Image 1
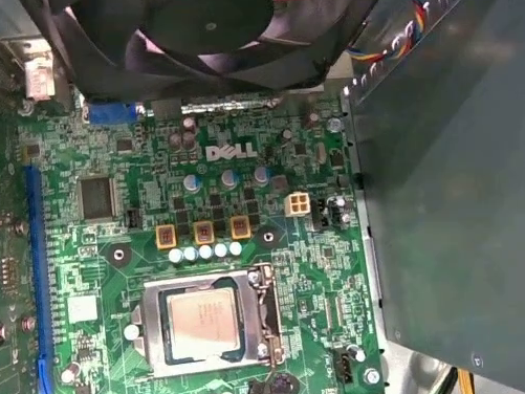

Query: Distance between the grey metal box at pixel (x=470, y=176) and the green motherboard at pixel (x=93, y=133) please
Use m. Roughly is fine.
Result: Around 0.17 metres.
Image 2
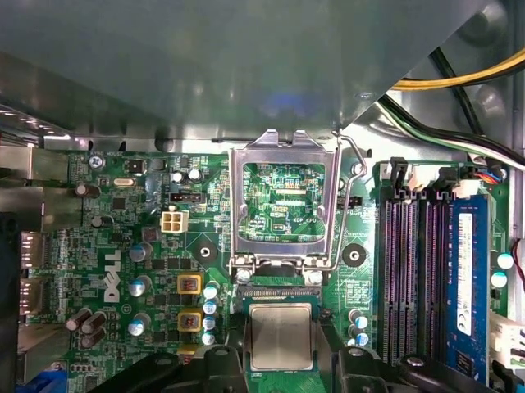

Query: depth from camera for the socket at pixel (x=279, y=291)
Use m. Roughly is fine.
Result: Around 0.16 metres.
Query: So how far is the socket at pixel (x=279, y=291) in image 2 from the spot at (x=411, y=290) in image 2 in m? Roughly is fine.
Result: Around 0.07 metres.
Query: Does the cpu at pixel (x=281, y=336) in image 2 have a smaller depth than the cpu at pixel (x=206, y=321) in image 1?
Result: Yes.
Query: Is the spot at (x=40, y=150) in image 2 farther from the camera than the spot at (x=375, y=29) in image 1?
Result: No.
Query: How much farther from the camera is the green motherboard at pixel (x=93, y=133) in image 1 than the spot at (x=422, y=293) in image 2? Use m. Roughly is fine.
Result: 0.05 metres.
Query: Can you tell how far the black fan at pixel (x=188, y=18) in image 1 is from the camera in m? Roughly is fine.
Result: Around 0.12 metres.
